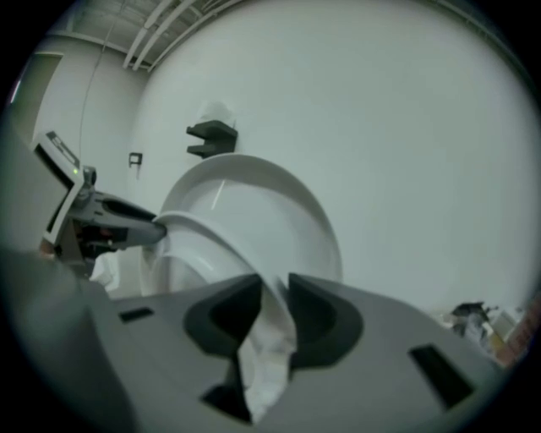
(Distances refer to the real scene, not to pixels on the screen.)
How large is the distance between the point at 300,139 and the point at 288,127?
0.052m

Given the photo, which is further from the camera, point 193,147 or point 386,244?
point 193,147

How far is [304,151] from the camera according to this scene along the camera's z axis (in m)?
0.311

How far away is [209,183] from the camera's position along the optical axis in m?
0.208

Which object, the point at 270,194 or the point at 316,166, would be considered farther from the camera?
the point at 316,166

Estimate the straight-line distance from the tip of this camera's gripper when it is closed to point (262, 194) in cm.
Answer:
10.9

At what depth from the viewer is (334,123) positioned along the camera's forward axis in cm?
27.1

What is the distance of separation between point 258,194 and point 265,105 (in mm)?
347

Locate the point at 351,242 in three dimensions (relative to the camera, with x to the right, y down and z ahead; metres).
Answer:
(0.199, 0.075, 0.293)

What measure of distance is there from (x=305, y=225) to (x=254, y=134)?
1.119 ft

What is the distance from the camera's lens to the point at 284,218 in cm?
16.7

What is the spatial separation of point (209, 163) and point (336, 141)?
29.7 cm

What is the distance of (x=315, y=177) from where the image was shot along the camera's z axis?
30.9 centimetres

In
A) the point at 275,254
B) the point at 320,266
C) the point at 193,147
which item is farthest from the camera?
the point at 193,147

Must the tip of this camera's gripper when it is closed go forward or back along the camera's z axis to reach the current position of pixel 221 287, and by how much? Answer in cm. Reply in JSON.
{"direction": "back", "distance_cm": 3.0}

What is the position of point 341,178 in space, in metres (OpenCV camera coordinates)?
(0.168, -0.087, 0.286)

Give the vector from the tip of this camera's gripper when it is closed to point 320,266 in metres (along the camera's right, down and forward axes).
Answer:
(0.066, 0.015, 0.041)

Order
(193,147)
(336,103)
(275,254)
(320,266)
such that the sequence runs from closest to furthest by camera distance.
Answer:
1. (320,266)
2. (275,254)
3. (336,103)
4. (193,147)

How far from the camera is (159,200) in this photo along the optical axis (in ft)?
2.064

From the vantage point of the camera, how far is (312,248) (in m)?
0.154

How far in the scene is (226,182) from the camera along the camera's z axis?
7.85 inches

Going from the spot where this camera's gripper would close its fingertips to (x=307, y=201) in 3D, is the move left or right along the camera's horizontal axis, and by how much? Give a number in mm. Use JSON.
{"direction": "right", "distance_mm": 47}

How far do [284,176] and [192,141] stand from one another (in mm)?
566

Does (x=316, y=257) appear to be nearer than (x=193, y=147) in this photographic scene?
Yes

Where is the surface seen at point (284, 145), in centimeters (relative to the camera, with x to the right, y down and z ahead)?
(2.9, -18.7, 32.8)

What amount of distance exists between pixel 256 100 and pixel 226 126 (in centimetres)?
14.3

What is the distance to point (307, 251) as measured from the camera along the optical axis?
157mm
